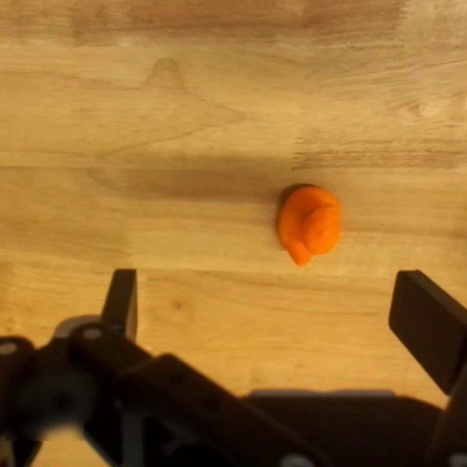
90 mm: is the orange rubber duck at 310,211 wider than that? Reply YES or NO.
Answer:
NO
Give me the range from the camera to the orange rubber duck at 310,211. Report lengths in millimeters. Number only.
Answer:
291
